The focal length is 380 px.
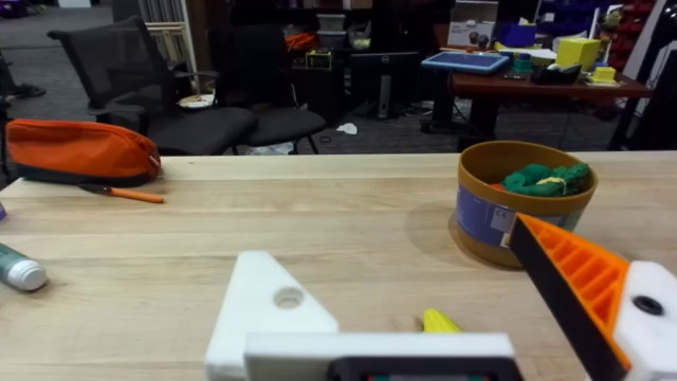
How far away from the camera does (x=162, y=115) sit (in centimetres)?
191.4

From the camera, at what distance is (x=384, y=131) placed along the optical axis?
10.277ft

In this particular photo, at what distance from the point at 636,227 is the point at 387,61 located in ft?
9.560

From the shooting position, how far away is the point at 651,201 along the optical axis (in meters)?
0.540

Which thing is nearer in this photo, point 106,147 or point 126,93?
point 106,147

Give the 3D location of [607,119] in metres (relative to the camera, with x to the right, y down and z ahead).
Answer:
(2.278, -0.631, 3.219)

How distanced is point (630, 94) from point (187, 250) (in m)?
1.551

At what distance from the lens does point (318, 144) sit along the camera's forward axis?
2921 mm

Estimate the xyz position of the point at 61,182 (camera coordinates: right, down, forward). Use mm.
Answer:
(-421, -18, 592)

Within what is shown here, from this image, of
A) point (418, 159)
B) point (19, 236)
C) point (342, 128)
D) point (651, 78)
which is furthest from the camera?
point (342, 128)

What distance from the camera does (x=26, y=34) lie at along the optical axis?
4.773 m

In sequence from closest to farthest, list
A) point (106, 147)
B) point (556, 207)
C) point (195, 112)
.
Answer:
point (556, 207)
point (106, 147)
point (195, 112)

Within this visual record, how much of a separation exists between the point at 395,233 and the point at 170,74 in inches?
73.08

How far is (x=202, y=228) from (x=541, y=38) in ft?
7.277

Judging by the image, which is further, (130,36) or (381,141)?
(381,141)

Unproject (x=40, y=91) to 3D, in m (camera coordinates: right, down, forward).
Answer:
(-2.906, -1.016, 3.796)

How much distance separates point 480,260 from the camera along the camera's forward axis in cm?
43.6

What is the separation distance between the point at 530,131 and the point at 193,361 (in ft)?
10.526

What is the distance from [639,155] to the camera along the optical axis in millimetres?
667

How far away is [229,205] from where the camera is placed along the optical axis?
539mm

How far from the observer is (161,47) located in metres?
3.312

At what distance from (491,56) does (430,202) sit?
52.81 inches

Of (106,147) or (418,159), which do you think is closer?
(106,147)
